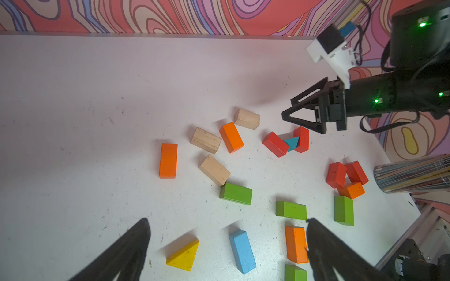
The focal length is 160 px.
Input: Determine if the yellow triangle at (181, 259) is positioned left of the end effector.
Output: Yes.
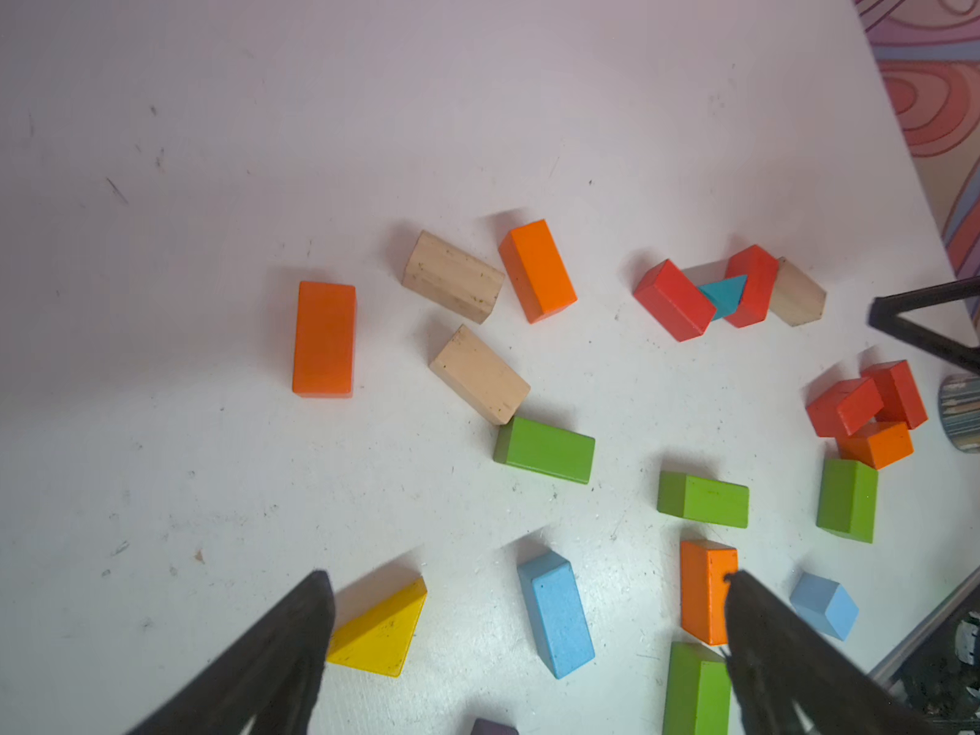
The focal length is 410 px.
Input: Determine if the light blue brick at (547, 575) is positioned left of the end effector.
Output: No.
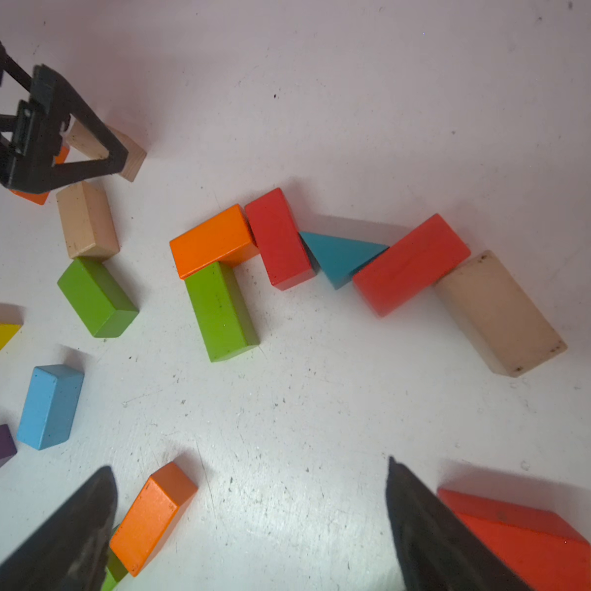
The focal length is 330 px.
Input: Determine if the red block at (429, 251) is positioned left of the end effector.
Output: No.
